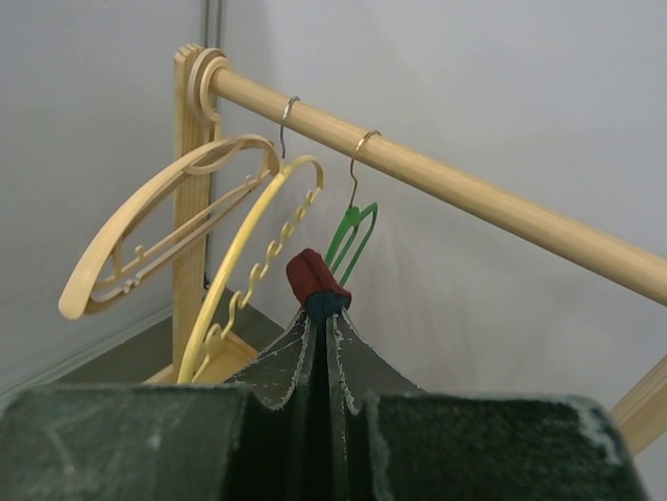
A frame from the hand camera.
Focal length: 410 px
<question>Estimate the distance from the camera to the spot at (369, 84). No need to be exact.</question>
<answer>0.60 metres</answer>
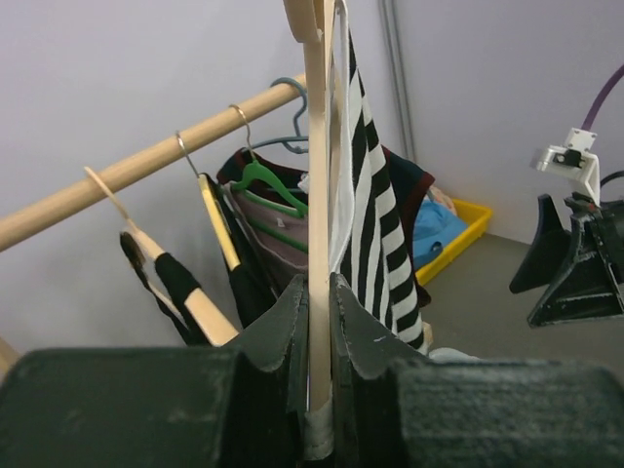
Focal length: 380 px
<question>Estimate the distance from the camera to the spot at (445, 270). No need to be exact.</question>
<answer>0.96 metres</answer>
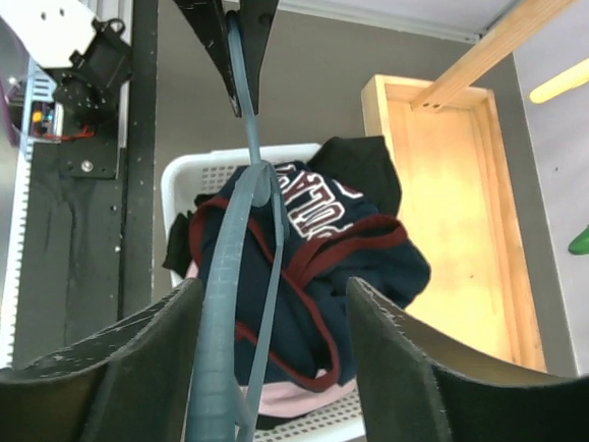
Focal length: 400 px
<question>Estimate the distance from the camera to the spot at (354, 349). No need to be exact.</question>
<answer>0.13 metres</answer>
